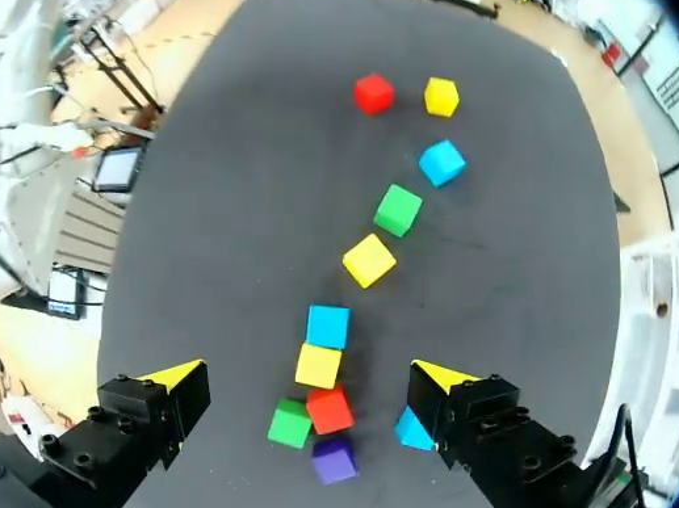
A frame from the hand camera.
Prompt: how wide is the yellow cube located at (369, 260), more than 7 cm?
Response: no

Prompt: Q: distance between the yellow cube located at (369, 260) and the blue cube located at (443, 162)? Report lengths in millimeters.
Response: 118 mm

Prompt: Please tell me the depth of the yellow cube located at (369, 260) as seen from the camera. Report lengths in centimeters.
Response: 21.1 cm

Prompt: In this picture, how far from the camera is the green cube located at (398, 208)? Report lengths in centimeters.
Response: 21.7 cm

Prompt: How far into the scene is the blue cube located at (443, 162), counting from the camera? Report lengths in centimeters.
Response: 22.2 cm

